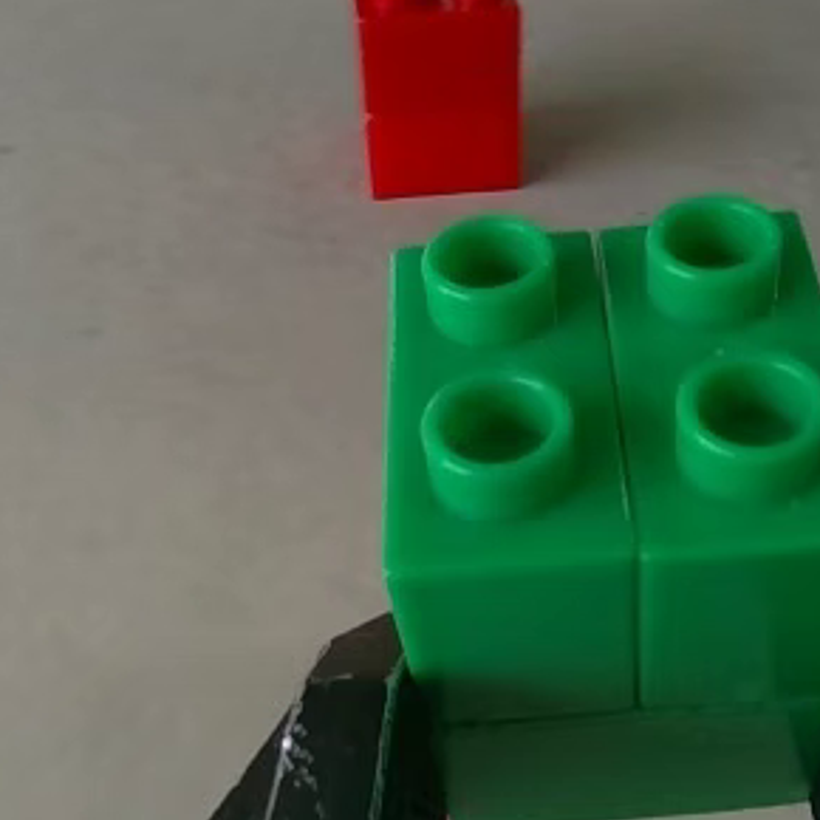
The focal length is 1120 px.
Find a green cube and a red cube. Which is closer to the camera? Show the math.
Green cube: at (507, 521), depth ≈ 7.5 cm
Red cube: at (439, 21), depth ≈ 19.6 cm
Depths: 7.5 < 19.6
Closer: green cube
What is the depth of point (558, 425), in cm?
7.4
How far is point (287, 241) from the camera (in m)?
0.211
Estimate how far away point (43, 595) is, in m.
0.154
